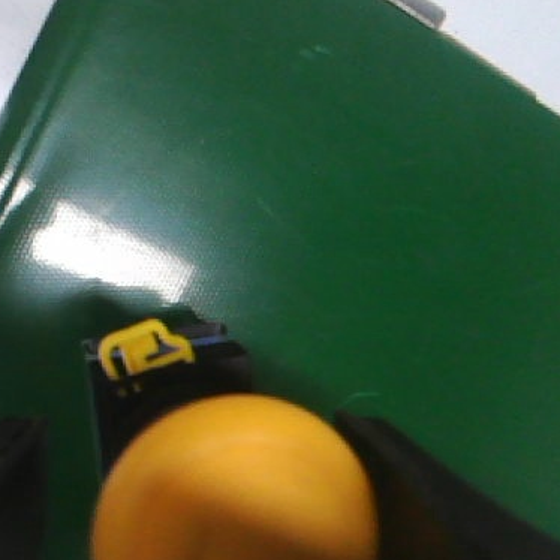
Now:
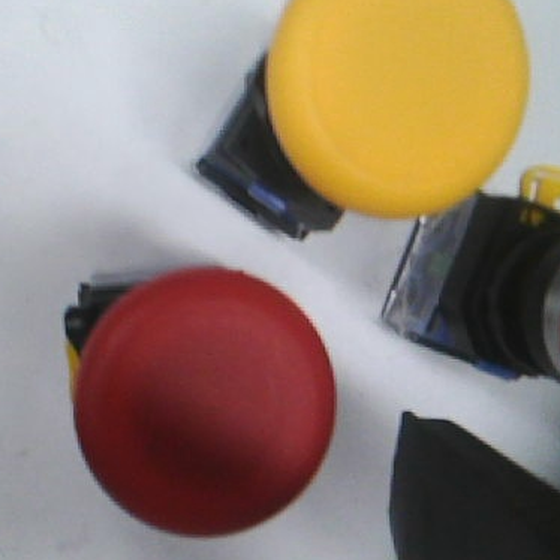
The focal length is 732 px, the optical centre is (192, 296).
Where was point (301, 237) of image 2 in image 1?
out of view
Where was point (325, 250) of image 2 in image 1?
out of view
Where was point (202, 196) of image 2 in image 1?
out of view
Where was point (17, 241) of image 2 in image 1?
out of view
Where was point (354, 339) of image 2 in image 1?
out of view
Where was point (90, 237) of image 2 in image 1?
out of view
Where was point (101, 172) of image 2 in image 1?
out of view
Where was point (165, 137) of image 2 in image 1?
out of view
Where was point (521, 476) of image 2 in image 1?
on the gripper
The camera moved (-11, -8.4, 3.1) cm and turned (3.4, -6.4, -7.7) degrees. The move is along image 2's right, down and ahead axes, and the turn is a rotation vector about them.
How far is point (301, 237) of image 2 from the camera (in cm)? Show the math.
Match in image 1: out of view, so can't triangulate
Depth ≈ 16.6 cm
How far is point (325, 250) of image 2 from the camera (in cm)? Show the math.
Match in image 1: out of view, so can't triangulate
Depth ≈ 18.4 cm
